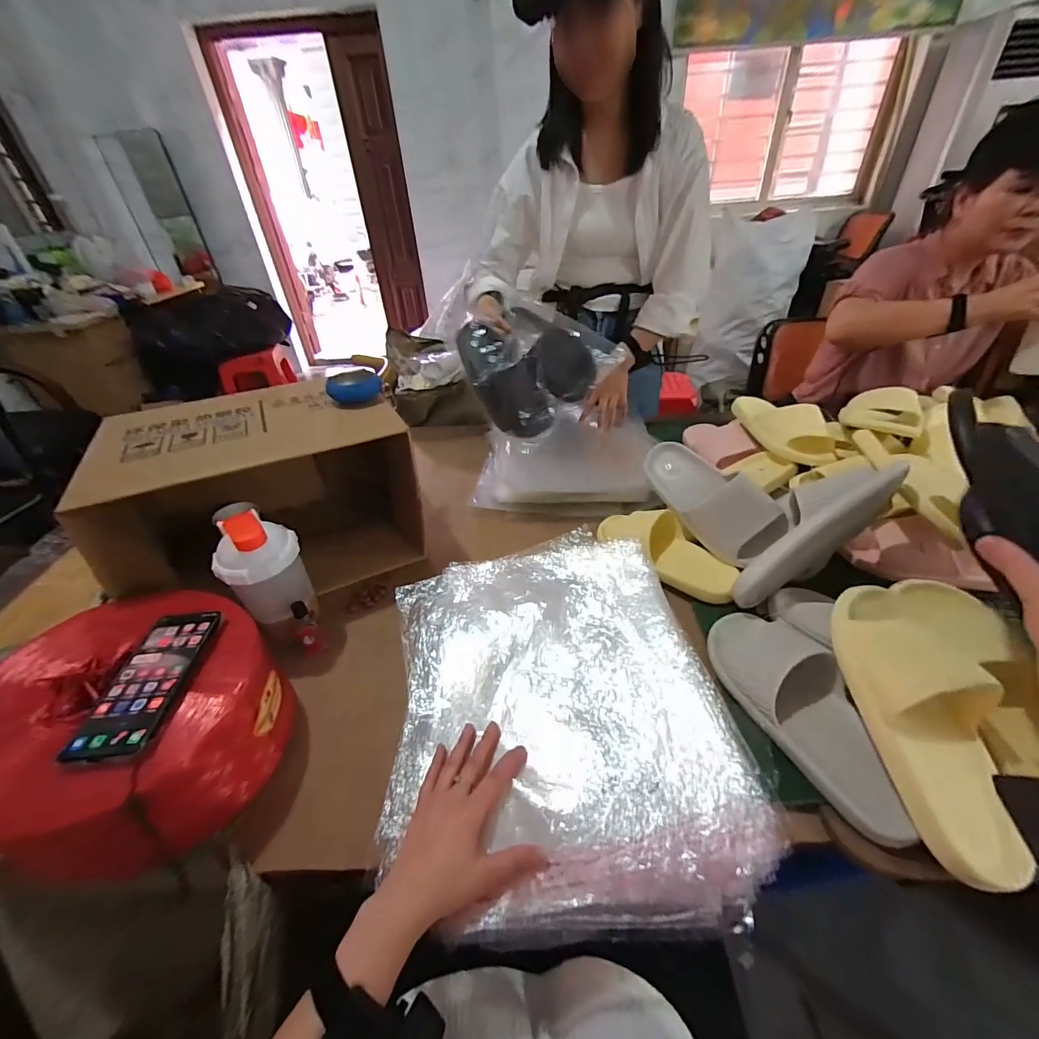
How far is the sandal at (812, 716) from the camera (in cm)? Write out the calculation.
Edge pixels: (719, 619), (919, 839)
True size ~ 33.2 cm
Size in pixels = sqrt((919 - 719)**2 + (839 - 619)**2) = 297 px
Focal length ~ 440 px
Distance from the camera = focal length * true size / size in pixels = 440 * 33.2 / 297 = 49.2 cm
